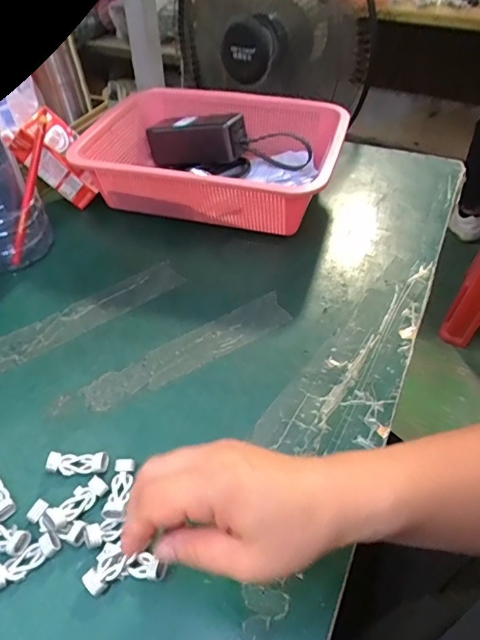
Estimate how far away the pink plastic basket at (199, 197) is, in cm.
59.2
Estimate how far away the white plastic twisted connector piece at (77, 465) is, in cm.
34.9
